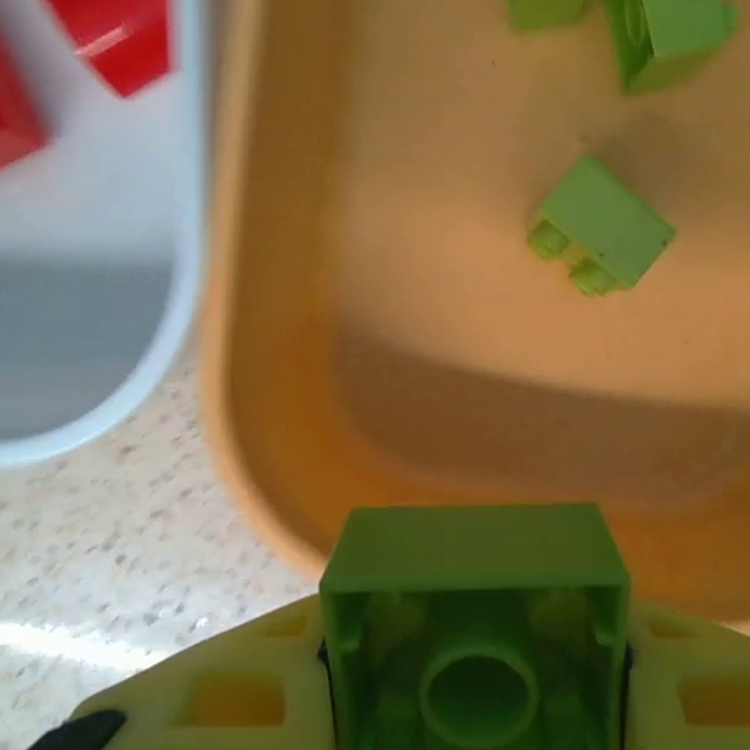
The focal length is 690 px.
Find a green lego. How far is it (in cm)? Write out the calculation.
Position in the image: (477, 618)
Endpoints: (327, 648), (625, 648)
Span in the image = 625 - 327 = 298 px
Real span ≈ 3.0 cm
Depth = focal length * real span / span in the image = 690 * 3.0 / 298 = 6.9 cm
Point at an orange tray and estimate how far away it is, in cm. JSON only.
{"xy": [747, 405], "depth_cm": 20.9}
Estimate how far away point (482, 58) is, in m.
0.198
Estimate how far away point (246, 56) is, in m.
0.136
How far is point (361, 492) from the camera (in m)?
0.191
